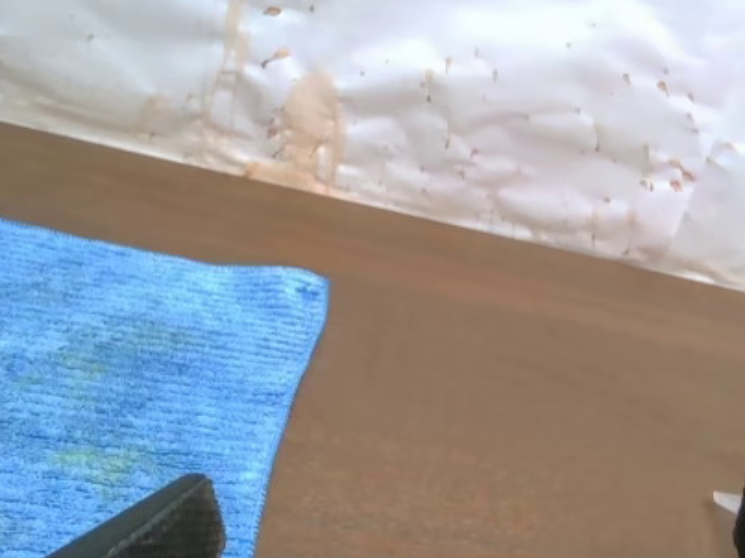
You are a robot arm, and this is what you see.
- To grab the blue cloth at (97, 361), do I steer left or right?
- Going by the photo, left.
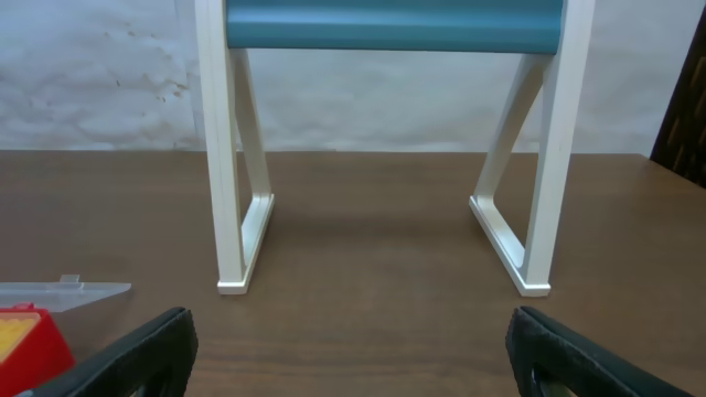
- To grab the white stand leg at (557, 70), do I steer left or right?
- Going by the photo, right.
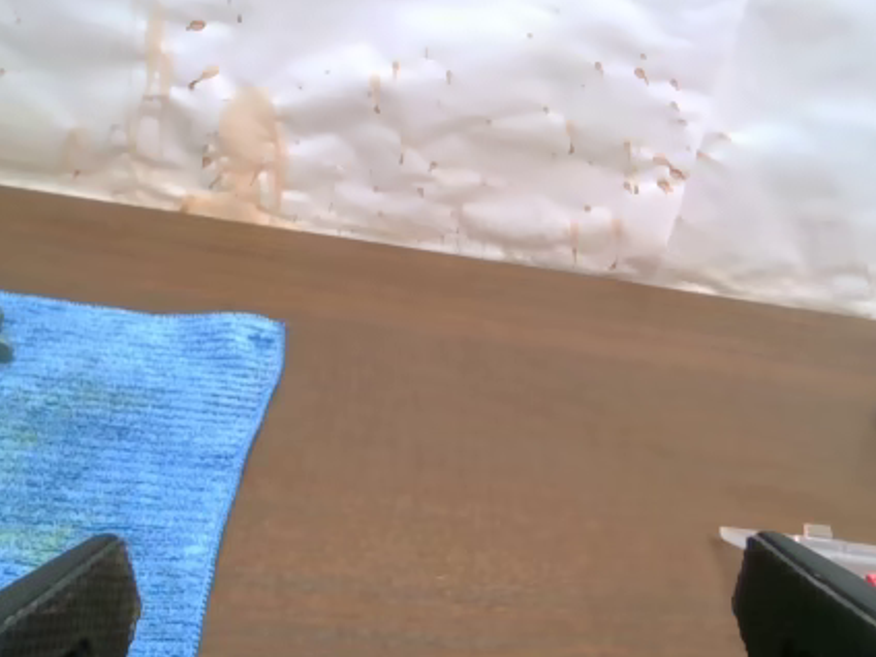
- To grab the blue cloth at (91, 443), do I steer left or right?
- Going by the photo, left.
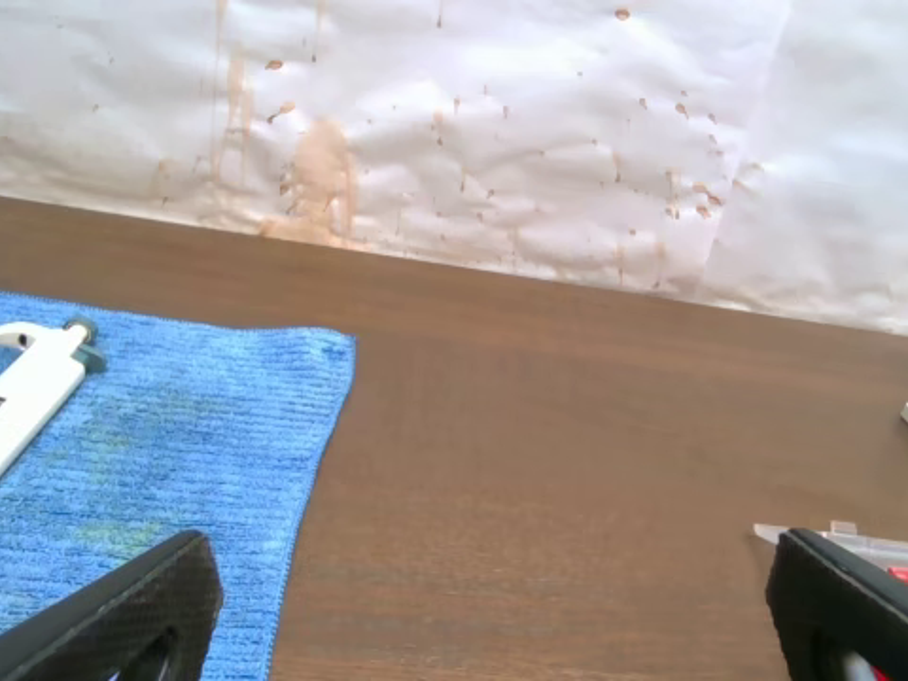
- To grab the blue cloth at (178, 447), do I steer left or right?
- Going by the photo, left.
